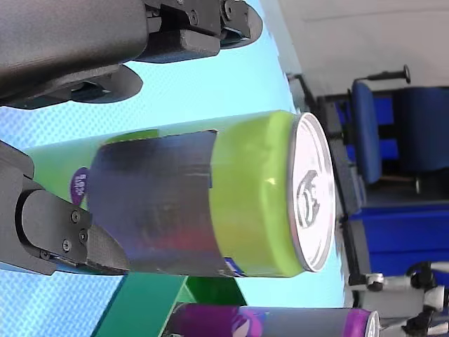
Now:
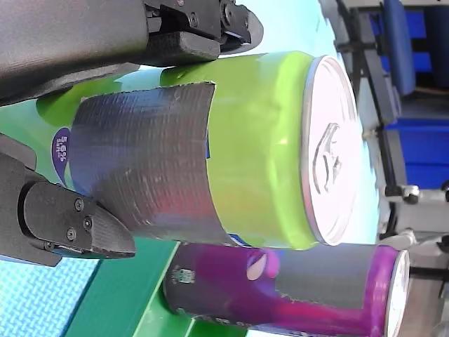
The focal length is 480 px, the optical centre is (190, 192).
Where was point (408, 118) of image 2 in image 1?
[373, 207]
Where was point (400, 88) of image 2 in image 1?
[365, 176]
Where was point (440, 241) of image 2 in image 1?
[405, 324]
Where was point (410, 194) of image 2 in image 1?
[375, 281]
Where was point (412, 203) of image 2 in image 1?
[377, 290]
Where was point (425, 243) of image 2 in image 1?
[390, 327]
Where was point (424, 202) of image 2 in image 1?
[388, 289]
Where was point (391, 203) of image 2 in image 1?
[354, 292]
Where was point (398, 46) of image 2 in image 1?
[364, 134]
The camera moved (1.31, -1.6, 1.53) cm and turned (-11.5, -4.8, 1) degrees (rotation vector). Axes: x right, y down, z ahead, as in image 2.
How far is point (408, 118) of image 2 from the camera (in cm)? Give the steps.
In image 1: (373, 207)
Lens distortion: too large to triangulate
Estimated depth: about 268.6 cm
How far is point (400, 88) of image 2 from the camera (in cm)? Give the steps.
In image 1: (365, 176)
Lens distortion: too large to triangulate
Estimated depth: about 178.0 cm
